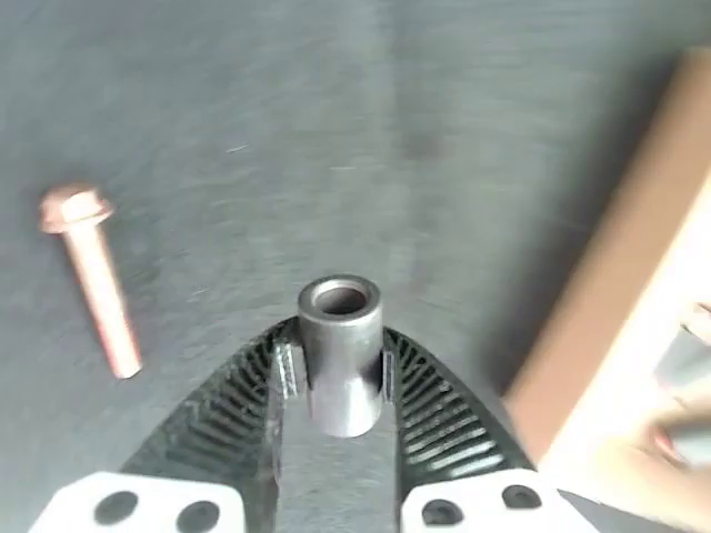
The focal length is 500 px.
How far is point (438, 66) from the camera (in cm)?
16.6
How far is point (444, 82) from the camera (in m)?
0.169
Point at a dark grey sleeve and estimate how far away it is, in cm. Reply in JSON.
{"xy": [339, 383], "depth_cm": 12.0}
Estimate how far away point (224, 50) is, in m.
0.159
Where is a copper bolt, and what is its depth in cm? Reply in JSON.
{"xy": [90, 277], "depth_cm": 18.1}
